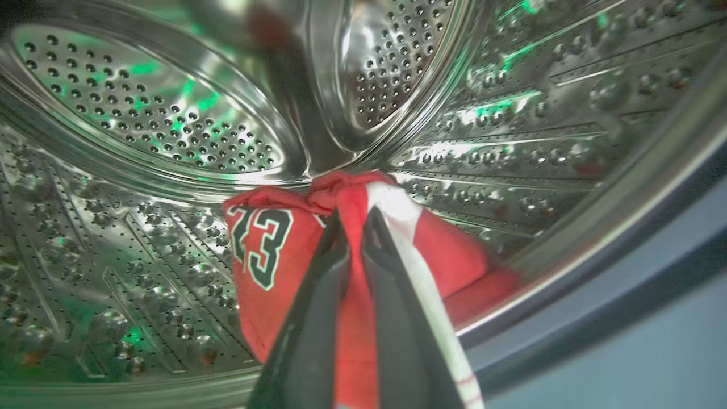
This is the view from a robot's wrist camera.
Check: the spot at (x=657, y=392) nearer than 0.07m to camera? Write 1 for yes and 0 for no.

0

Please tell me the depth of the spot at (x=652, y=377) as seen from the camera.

about 0.101m

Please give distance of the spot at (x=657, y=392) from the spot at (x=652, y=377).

about 0.006m

